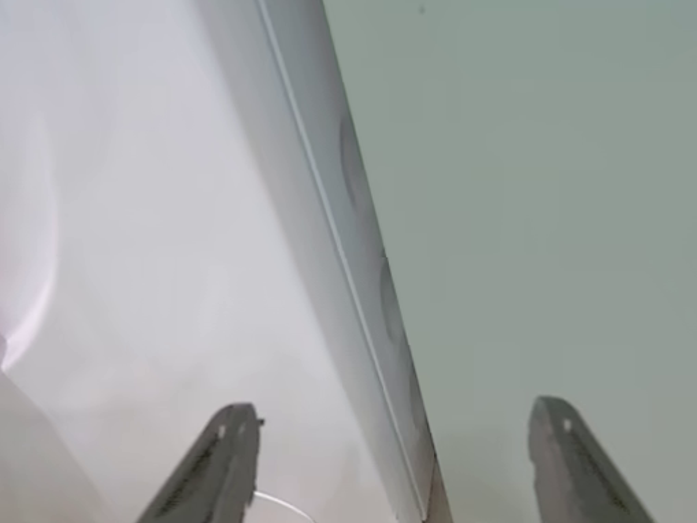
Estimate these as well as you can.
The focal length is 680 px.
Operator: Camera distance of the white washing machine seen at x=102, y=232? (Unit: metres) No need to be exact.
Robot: 0.29 metres.
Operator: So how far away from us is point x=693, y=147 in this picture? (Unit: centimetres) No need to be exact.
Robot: 23 centimetres.
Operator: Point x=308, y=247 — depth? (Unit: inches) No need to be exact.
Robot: 11 inches.
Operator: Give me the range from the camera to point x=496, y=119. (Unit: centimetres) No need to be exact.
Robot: 23 centimetres.
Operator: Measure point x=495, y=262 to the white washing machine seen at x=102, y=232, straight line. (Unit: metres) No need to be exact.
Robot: 0.17 metres.
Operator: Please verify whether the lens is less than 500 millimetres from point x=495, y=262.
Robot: Yes.
